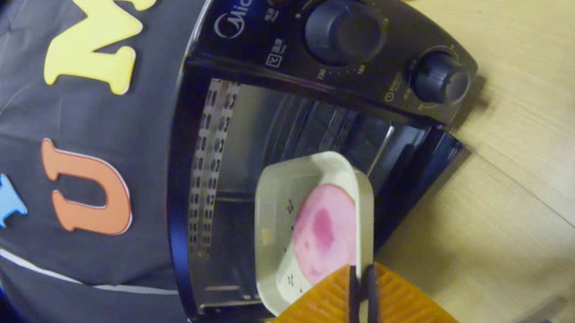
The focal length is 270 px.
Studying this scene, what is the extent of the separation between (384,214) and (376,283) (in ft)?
0.384

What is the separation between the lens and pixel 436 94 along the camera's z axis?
0.419 feet

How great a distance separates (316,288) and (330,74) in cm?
11.5

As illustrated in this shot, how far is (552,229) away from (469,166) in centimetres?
8.9

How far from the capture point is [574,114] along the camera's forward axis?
94 millimetres

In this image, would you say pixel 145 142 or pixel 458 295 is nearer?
pixel 458 295

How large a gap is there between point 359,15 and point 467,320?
257 millimetres

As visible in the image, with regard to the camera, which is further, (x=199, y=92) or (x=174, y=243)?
(x=174, y=243)

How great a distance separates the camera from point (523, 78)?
0.130 metres

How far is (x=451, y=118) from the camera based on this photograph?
0.547 ft

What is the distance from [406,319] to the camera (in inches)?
3.01

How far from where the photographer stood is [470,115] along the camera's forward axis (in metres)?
0.174

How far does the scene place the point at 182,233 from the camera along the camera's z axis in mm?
160

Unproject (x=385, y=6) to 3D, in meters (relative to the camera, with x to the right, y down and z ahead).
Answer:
(0.042, -0.087, 0.103)

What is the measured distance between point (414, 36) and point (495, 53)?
4.17 inches

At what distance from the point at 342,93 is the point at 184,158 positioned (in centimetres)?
8.9

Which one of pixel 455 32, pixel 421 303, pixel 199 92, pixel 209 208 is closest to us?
pixel 421 303

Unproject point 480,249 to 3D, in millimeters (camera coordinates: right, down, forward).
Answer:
(142, 79, 154)

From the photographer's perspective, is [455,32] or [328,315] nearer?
[328,315]

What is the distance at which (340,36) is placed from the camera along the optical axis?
9.7 centimetres

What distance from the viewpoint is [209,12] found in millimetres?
88

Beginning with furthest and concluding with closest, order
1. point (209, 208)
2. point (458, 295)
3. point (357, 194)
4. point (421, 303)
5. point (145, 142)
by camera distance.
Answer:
point (145, 142), point (209, 208), point (458, 295), point (357, 194), point (421, 303)

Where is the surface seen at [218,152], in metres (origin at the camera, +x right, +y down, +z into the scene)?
(-0.067, -0.010, 0.252)
